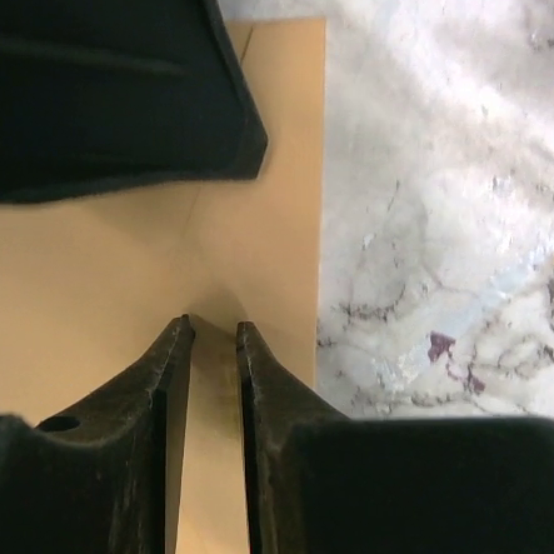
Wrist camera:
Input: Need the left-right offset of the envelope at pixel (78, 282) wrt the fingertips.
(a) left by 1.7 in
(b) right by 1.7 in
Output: (a) left by 1.7 in
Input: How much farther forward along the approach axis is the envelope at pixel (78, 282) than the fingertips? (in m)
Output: 0.014 m
